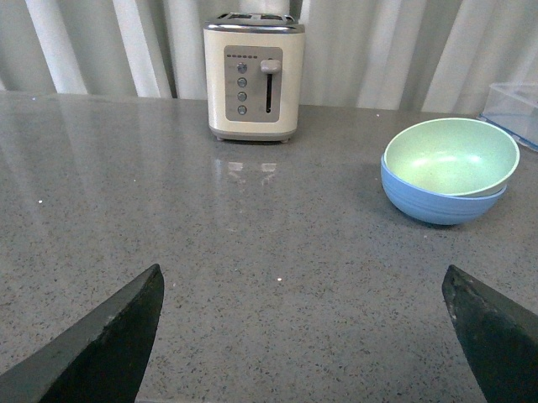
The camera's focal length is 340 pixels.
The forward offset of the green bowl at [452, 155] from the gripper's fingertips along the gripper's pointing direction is 32.8 cm.
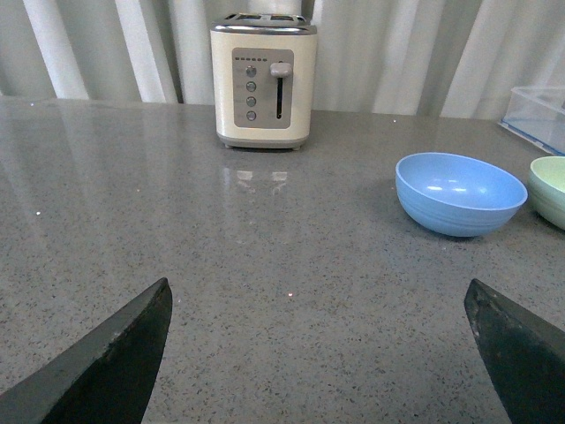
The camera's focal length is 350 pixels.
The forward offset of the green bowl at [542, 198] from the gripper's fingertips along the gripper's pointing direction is 28.6 cm.
